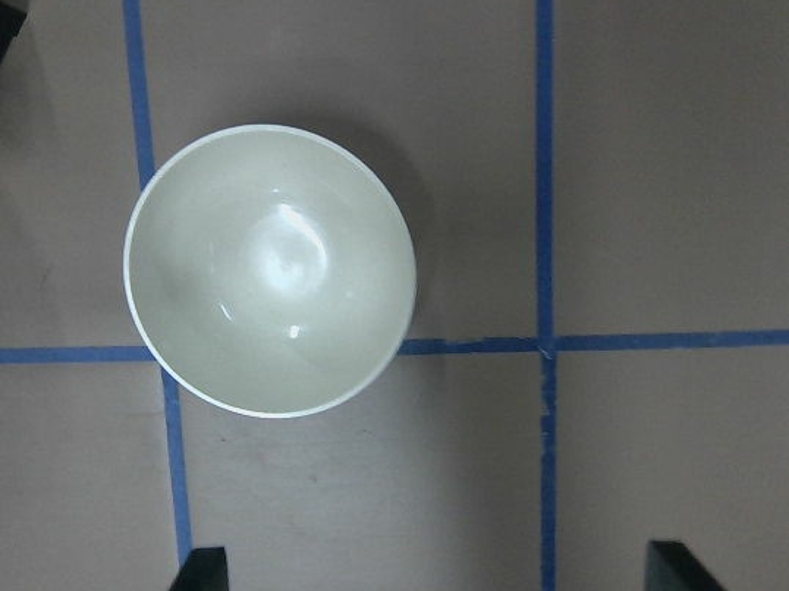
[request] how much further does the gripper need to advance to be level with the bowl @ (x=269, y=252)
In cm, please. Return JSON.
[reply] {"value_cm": 27.0}
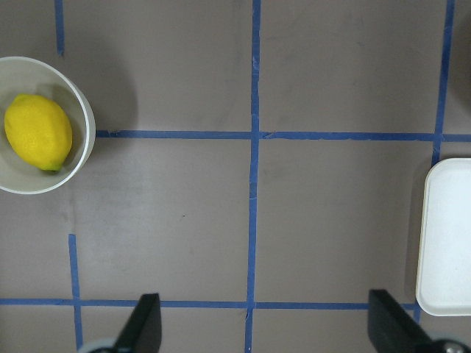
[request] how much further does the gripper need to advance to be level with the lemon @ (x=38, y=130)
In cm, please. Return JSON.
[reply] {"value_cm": 23.7}
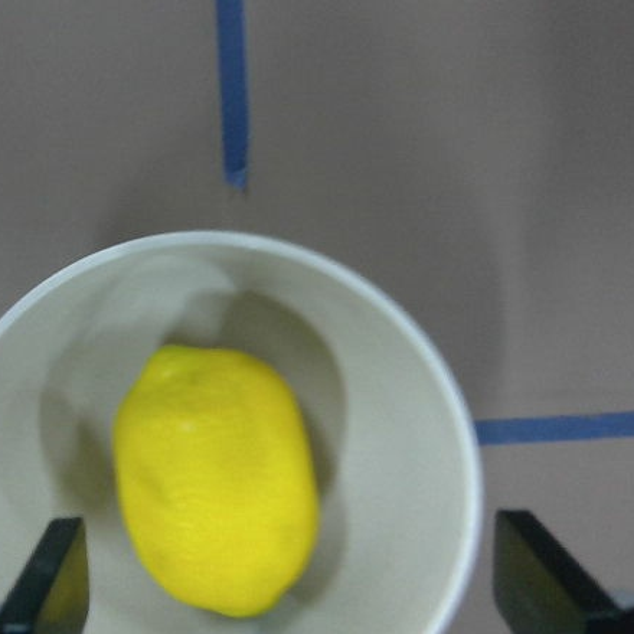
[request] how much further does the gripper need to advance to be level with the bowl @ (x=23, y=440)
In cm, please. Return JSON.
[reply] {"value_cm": 6.3}
